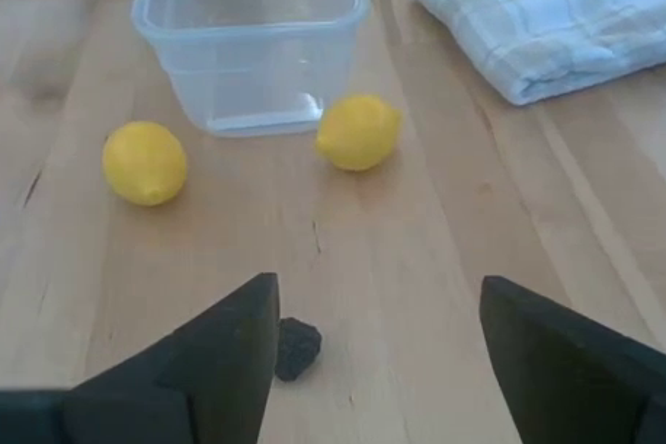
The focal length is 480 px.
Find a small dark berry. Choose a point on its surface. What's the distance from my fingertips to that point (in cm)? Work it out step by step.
Where the fingertips would meet: pixel (380, 312), depth ≈ 10.9 cm
Small dark berry: pixel (298, 335), depth ≈ 21.1 cm
Forward = object depth - fingertip depth = 21.1 - 10.9 = 10.2 cm
Right of the fingertips ≈ -2.6 cm
Down from the fingertips ≈ 2.8 cm
Straight-line distance = √(forward² + right² + down²) = √(10.2² + (-2.6)² + 2.8²) = 10.9 cm
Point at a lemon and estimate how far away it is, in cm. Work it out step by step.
Location: (144, 153)
Edge pixels: (103, 164), (186, 164)
Apparent size = 186 - 103 = 83 px
Actual size ≈ 4.3 cm
Distance from the camera = focal length × actual size / apparent size = 480 × 4.3 / 83 = 24.9 cm
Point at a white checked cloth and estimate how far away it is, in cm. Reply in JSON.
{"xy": [557, 29], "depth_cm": 32.0}
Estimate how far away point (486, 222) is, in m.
0.265
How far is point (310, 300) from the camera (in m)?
0.236
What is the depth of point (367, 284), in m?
0.241
